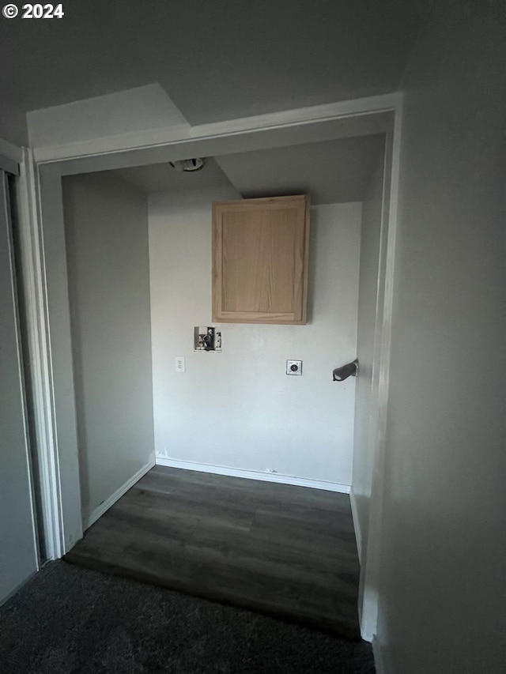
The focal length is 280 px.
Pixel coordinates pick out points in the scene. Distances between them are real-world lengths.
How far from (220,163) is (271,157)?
279mm

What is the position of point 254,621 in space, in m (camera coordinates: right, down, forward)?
(0.01, 1.33, 1.31)

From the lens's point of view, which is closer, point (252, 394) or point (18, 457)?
point (18, 457)

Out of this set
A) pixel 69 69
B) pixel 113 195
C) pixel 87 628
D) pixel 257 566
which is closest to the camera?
pixel 69 69

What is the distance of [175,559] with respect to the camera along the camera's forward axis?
165cm

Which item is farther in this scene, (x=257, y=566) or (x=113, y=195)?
(x=113, y=195)

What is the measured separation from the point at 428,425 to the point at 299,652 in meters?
1.26

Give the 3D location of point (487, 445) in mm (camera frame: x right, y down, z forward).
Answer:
(365, 169, 438)

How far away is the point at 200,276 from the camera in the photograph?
7.53ft

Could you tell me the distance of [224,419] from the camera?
2.42 metres

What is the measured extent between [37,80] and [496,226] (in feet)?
5.52

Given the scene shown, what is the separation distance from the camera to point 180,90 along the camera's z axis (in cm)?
104

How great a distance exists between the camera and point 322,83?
981 millimetres

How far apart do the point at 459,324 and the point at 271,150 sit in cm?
129

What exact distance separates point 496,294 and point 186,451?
2562mm

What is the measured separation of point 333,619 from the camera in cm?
132

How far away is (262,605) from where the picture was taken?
1.38 metres

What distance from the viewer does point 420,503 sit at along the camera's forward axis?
719 mm

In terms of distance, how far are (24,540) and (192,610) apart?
0.94 metres

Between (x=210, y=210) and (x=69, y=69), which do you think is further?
(x=210, y=210)

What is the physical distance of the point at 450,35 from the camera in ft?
1.97

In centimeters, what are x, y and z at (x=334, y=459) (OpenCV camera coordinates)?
(65, 98, 225)

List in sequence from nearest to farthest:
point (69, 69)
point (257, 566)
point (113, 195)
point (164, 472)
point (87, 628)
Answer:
point (69, 69) → point (87, 628) → point (257, 566) → point (113, 195) → point (164, 472)
